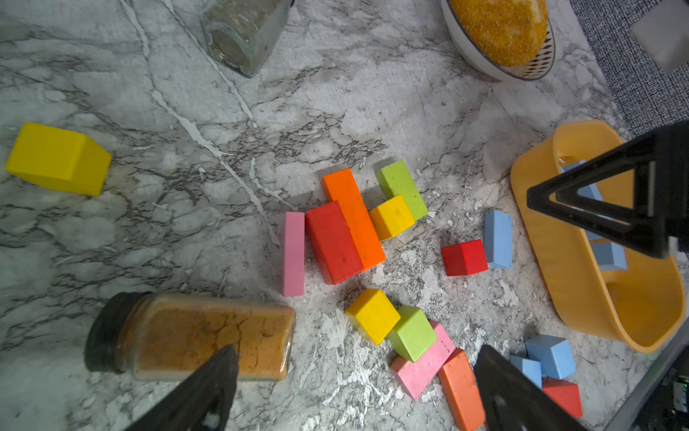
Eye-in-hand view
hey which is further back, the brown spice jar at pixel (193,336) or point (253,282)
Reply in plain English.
From the camera's viewpoint, the farther of the brown spice jar at pixel (193,336) and point (253,282) is point (253,282).
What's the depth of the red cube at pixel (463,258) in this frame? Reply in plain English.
The picture puts the red cube at pixel (463,258) at a depth of 23.0 centimeters.
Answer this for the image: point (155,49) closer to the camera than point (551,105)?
Yes
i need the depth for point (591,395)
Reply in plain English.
The camera is separated from point (591,395) by 29.1 centimeters.
